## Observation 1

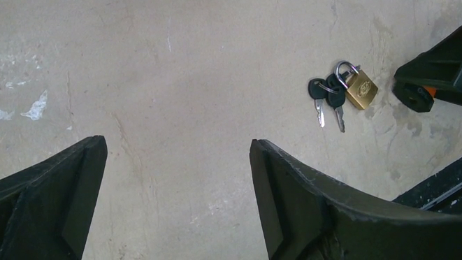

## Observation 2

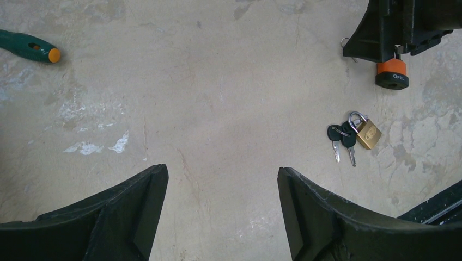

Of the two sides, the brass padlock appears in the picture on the right.
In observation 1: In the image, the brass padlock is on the right.
